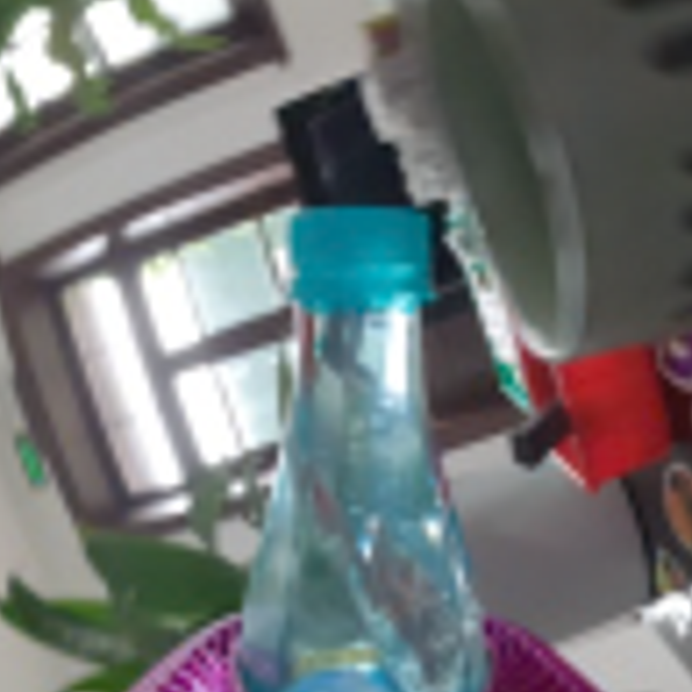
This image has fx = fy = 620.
Query: Check whether pixel column 274, row 17 lies at a greater depth than pixel column 624, row 260.
Result: Yes
Query: Check whether pixel column 203, row 117 lies at a greater depth than pixel column 196, row 360.
Result: No
Query: Check whether pixel column 545, row 74 lies at a greater depth than pixel column 167, row 438.
Result: No
Query: Depth reading at pixel column 217, row 67? In m, please. Use a full sentence.
Result: The estimated depth of pixel column 217, row 67 from the camera is 3.09 metres.
Query: For the log: distance between pixel column 217, row 67 and pixel column 167, row 438? In m, please. Use a full sentence.
Result: The Euclidean distance from pixel column 217, row 67 to pixel column 167, row 438 measures 2.25 metres.
Query: Let me check the distance from pixel column 196, row 360 to pixel column 274, row 17. In m, please. Use a full sentence.
Result: The actual distance between pixel column 196, row 360 and pixel column 274, row 17 is close to 2.07 metres.
